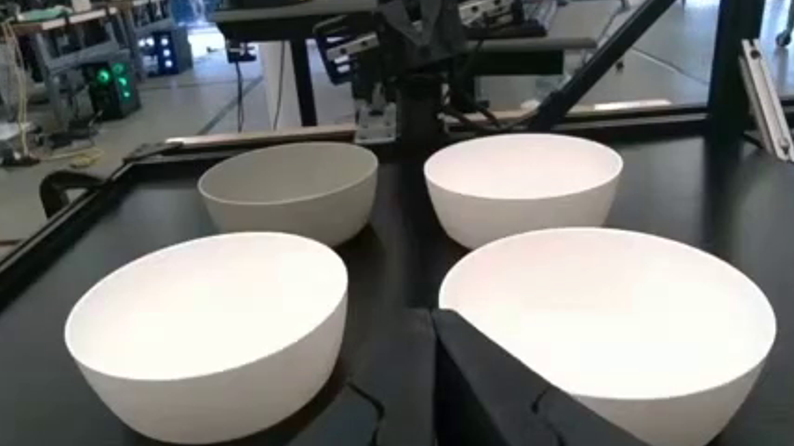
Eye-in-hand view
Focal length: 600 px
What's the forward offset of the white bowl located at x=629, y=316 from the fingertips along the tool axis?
The fingertips would draw level with the white bowl located at x=629, y=316 after a forward move of 236 millimeters.

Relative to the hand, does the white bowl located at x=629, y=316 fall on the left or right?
Relative to the gripper, the white bowl located at x=629, y=316 is on the right.

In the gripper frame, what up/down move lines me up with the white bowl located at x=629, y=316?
The gripper's vertical error to the white bowl located at x=629, y=316, expressed in its own frame, is 118 millimeters down.

